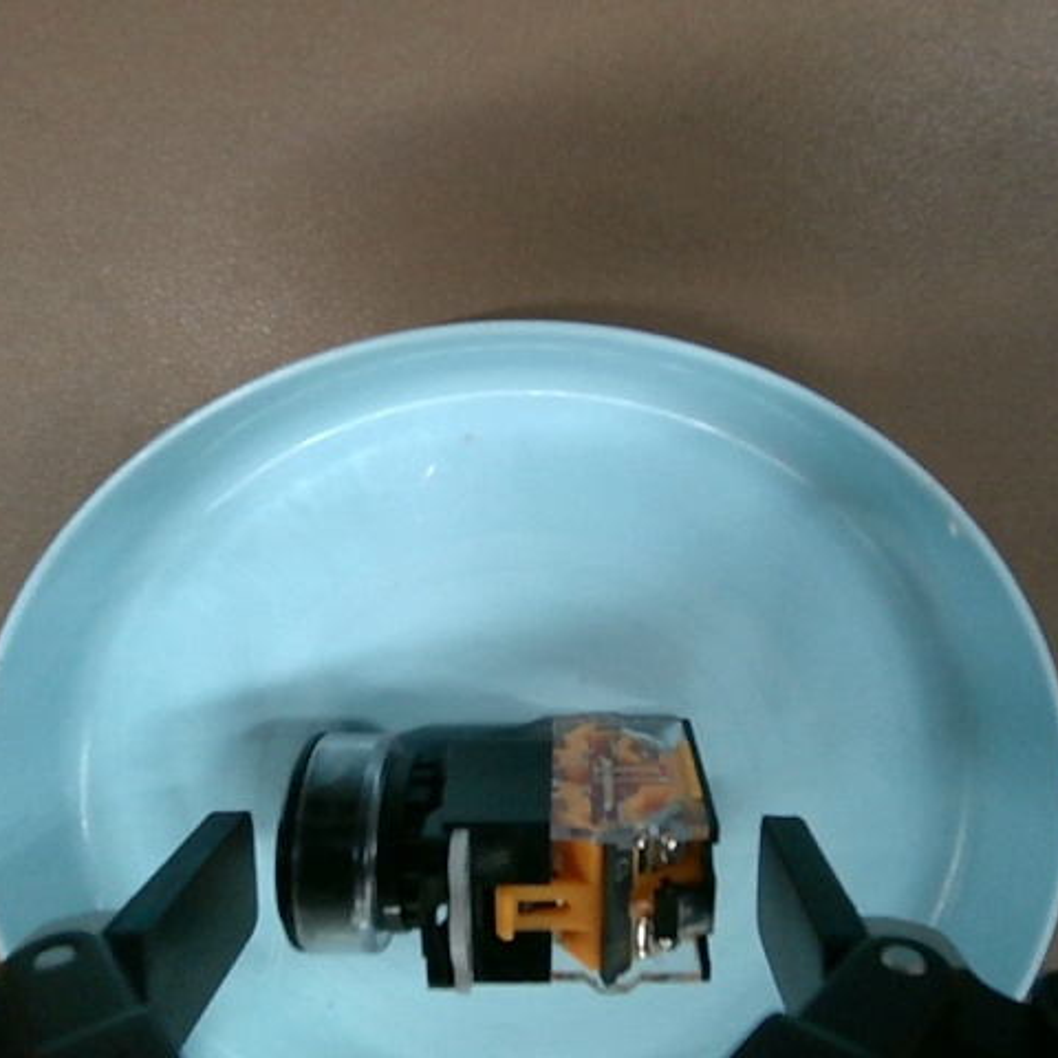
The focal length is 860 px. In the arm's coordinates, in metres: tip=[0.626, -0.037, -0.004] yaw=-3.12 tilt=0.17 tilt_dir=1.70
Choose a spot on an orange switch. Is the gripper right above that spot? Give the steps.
Orange switch: pixel (510, 849)
Where the gripper would land: (506, 861)
Error right in the picture ≈ 0.004 m
Error up in the picture ≈ 0.025 m
Picture right, in the arm's axes = (cos(yaw), sin(yaw)) = (cos(-3.12), sin(-3.12)) = (-1.000, -0.022)
Picture up, in the arm's axes = (-sin(yaw), cos(yaw)) = (0.022, -1.000)
Move = error right × picture right + error up × picture up = 0.004 × (-1.000, -0.022) + 0.025 × (0.022, -1.000) = (-0.003, -0.025) m
Goal = tip + move = (0.626, -0.037) + (-0.003, -0.025) = (0.623, -0.062) m
Distance to move = √((-0.003)² + (-0.025)²) = 0.025 m
Lined up (within 0.02 m)? 0.025 ≥ 0.02, so no
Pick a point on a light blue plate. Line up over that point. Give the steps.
Light blue plate: pixel (510, 483)
Where the gripper would land: (506, 861)
Error right in the picture ≈ 0.005 m
Error up in the picture ≈ 0.075 m
Picture right, in the arm's axes = (cos(yaw), sin(yaw)) = (cos(-3.12), sin(-3.12)) = (-1.000, -0.022)
Picture up, in the arm's axes = (-sin(yaw), cos(yaw)) = (0.022, -1.000)
Move = error right × picture right + error up × picture up = 0.005 × (-1.000, -0.022) + 0.075 × (0.022, -1.000) = (-0.003, -0.075) m
Goal = tip + move = (0.626, -0.037) + (-0.003, -0.075) = (0.623, -0.112) m
Distance to move = √((-0.003)² + (-0.075)²) = 0.075 m
Lined up to begin with (within 0.02 m)? 0.075 ≥ 0.02, so no
